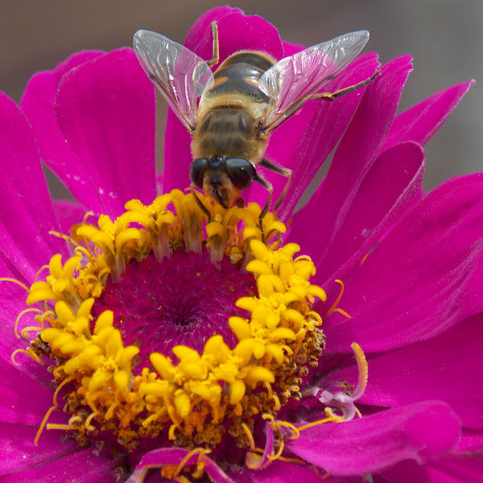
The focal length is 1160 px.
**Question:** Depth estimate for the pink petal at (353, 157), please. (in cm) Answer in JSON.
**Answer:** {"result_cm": 10}

